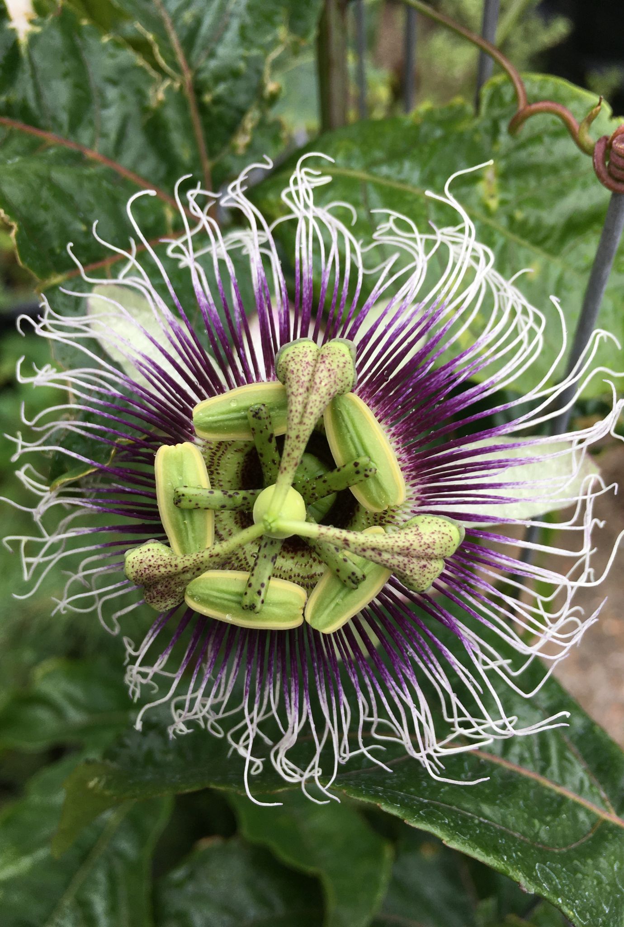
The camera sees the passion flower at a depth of 13.7 centimetres.
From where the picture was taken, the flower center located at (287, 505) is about 12.9 centimetres away.
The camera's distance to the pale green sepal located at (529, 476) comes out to 14.5 centimetres.
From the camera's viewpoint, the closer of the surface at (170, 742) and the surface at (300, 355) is the surface at (300, 355).
